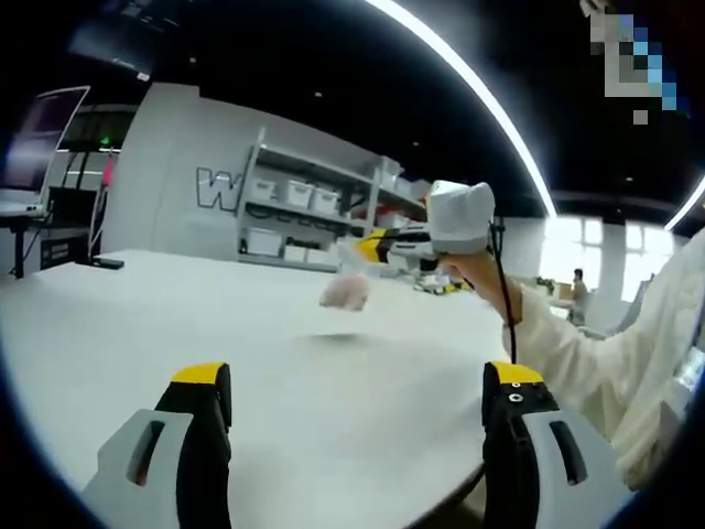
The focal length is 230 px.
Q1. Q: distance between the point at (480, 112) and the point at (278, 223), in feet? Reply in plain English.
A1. They're about 9.8 ft apart.

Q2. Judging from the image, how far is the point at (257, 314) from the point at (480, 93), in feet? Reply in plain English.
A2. 7.9 ft or so.

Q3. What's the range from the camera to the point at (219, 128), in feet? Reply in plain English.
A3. Around 7.1 ft.

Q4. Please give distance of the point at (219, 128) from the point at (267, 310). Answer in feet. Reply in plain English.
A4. They're about 9.5 ft apart.

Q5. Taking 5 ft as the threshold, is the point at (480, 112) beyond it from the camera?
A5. Yes

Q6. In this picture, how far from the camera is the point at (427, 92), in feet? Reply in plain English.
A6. Maybe 6.8 ft.

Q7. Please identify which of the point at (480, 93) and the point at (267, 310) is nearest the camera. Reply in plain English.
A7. The point at (267, 310) is nearer the lens.

